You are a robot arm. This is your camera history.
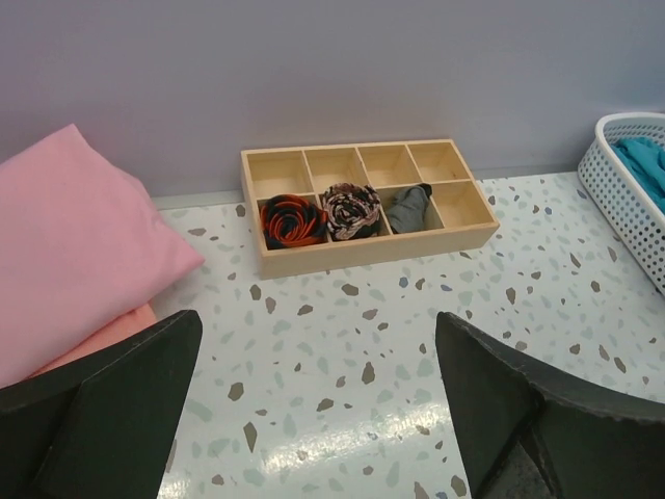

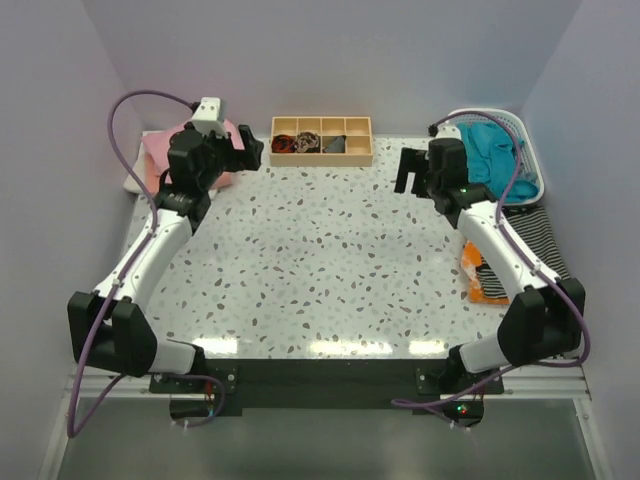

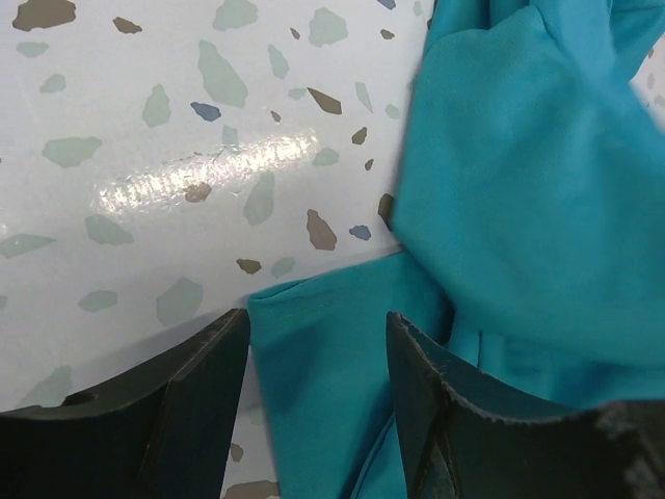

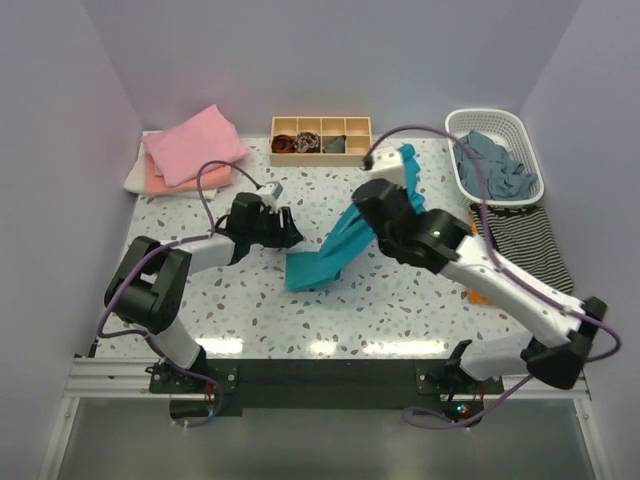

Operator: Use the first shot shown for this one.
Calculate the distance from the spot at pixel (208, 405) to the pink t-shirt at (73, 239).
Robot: The 3D distance between the spot at pixel (208, 405) and the pink t-shirt at (73, 239) comes to 20.2 cm.
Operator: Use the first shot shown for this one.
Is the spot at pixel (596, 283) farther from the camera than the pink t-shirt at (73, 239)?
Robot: Yes
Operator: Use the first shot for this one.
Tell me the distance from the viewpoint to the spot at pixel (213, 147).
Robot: From where the picture was taken, the spot at pixel (213, 147) is about 49.5 cm away.
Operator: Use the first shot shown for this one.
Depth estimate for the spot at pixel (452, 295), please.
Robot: The range from the camera to the spot at pixel (452, 295) is 51.5 cm.
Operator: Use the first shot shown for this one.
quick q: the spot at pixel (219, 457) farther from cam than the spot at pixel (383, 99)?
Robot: No
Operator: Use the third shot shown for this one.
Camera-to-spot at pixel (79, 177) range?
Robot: Along the camera's viewing axis, the spot at pixel (79, 177) is 13.6 cm out.
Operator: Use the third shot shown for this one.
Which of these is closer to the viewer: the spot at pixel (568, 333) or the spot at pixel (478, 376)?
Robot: From the camera's viewpoint, the closer of the spot at pixel (568, 333) and the spot at pixel (478, 376) is the spot at pixel (478, 376).
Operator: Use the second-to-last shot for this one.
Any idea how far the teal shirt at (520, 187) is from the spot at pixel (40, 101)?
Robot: The 3D distance between the teal shirt at (520, 187) and the spot at pixel (40, 101) comes to 18.5 cm.
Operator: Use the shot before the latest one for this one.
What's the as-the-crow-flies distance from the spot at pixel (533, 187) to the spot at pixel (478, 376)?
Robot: Between the spot at pixel (533, 187) and the spot at pixel (478, 376), the distance is 11.8 cm.
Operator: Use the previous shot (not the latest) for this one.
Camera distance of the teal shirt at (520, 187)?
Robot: The camera is separated from the teal shirt at (520, 187) by 17.8 cm.
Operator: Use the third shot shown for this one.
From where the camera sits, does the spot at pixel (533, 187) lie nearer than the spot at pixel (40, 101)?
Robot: No
